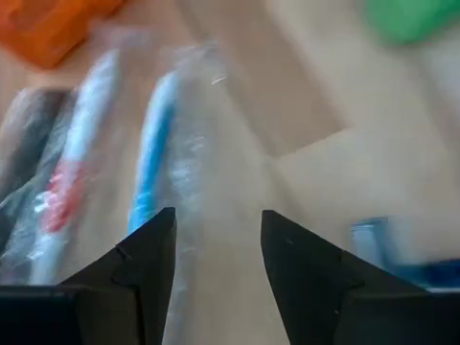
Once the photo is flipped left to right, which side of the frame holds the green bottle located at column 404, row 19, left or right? left
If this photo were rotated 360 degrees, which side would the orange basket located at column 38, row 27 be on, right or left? left
